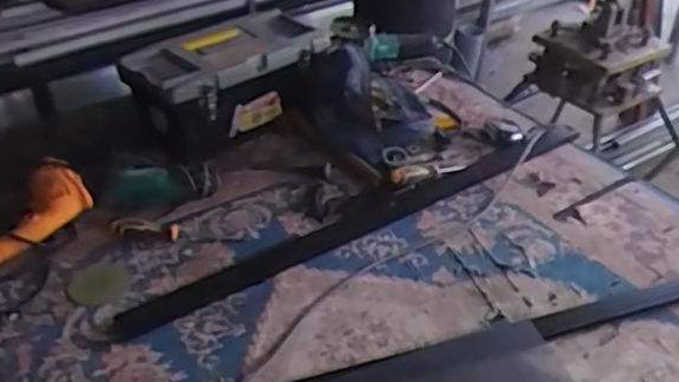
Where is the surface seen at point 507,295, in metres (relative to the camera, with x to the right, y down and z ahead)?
(0.274, 0.170, 1.152)

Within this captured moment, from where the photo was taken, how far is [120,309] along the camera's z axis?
1.104 metres

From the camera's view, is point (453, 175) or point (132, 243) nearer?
point (132, 243)

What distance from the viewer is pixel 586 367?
3.367ft

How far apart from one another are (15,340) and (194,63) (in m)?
0.669

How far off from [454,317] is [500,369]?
0.401ft

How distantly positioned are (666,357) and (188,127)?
0.943 m

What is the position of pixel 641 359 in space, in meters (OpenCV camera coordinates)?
(0.448, 0.248, 1.045)

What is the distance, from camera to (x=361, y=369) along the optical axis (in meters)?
0.999

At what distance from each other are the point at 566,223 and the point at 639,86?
1.131 m

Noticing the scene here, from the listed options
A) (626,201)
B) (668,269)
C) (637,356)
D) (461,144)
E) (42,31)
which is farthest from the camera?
(42,31)

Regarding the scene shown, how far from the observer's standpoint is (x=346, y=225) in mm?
1295

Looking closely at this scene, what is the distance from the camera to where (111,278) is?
1.167m

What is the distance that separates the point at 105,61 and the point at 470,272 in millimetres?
1380

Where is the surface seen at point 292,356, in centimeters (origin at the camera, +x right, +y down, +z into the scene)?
(-6.9, 24.2, 103.7)

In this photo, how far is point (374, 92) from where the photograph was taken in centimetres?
152.6

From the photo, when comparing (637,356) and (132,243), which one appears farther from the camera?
(132,243)

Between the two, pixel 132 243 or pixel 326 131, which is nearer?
pixel 132 243

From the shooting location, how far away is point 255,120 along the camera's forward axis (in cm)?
148.4

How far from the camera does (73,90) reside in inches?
87.01

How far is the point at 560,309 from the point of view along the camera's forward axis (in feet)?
3.664

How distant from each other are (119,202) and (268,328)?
0.454 metres

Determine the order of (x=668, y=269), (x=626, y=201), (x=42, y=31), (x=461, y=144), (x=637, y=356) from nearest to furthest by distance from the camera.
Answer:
1. (x=637, y=356)
2. (x=668, y=269)
3. (x=626, y=201)
4. (x=461, y=144)
5. (x=42, y=31)
